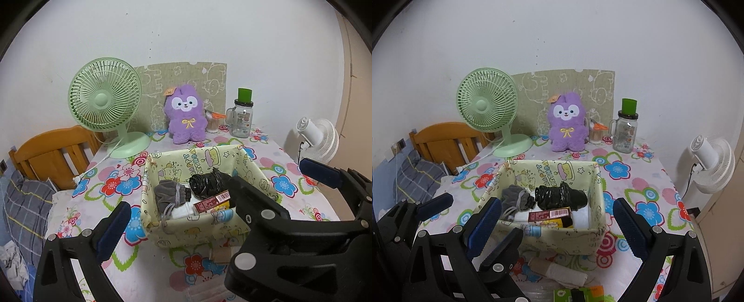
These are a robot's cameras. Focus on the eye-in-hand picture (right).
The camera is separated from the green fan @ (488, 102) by 35.6 cm.
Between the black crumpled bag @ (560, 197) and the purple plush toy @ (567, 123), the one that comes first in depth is the black crumpled bag.
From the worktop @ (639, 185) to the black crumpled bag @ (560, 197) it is 23.0 cm.
